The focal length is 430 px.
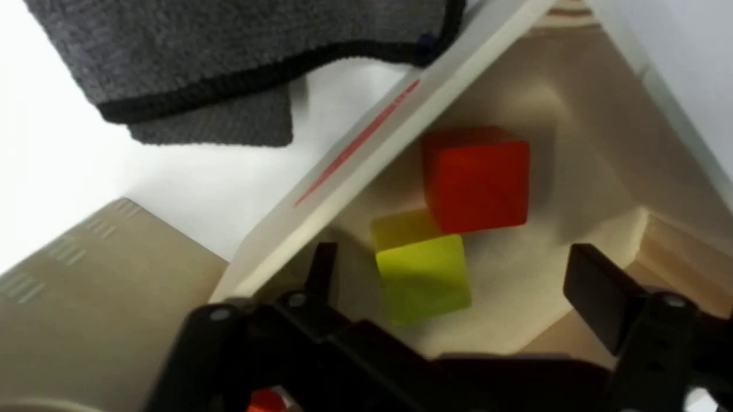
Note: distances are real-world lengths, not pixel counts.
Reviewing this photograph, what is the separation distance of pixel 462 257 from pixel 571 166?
0.201ft

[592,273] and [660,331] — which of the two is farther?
[592,273]

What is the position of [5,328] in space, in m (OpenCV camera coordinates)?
(-0.080, 0.027, 0.096)

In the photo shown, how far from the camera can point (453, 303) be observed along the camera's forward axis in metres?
0.15

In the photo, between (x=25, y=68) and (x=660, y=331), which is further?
(x=25, y=68)

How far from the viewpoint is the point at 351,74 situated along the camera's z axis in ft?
0.50

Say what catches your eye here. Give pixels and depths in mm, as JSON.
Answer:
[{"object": "red block", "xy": [481, 184], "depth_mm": 133}, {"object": "yellow block", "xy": [424, 278], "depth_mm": 150}, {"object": "shallow open wooden tray", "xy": [319, 208], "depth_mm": 108}]

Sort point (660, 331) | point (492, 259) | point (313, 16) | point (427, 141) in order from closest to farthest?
point (660, 331) < point (313, 16) < point (427, 141) < point (492, 259)

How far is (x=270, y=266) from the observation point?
0.11m

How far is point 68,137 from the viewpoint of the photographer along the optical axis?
0.515ft

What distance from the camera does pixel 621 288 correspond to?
12.6 cm

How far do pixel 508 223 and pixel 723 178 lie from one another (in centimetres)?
5.9

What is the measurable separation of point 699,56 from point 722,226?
65 mm

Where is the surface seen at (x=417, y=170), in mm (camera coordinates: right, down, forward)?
(19, -13, 164)

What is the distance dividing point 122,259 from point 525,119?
14.7 cm

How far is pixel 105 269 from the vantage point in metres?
0.13

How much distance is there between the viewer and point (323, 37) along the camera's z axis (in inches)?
5.03

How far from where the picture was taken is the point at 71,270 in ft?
0.40
